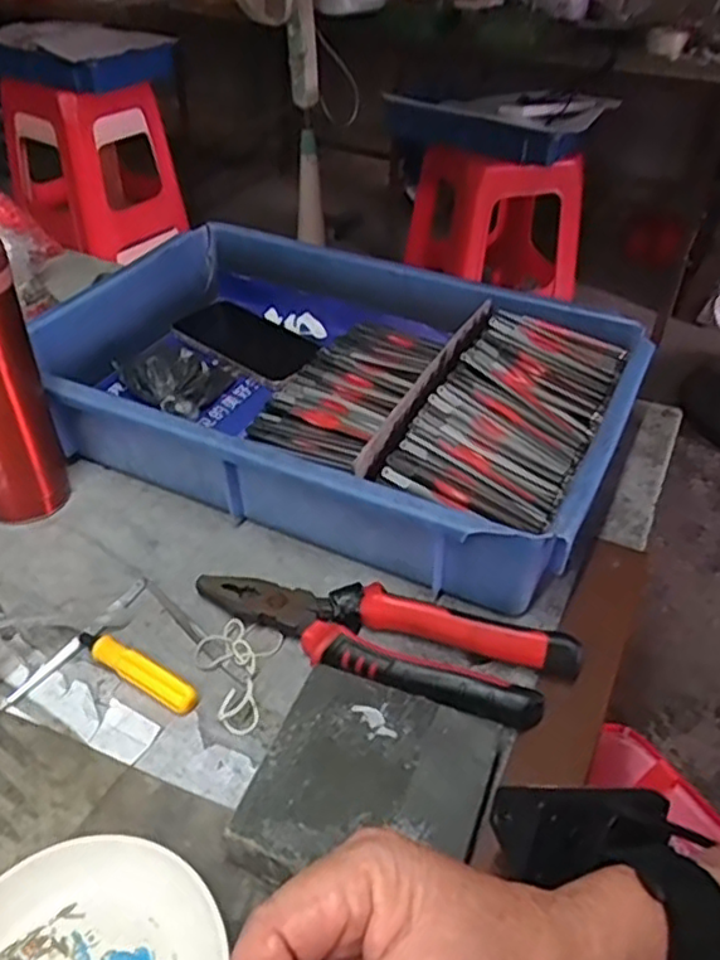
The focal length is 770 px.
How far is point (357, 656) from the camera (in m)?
0.43
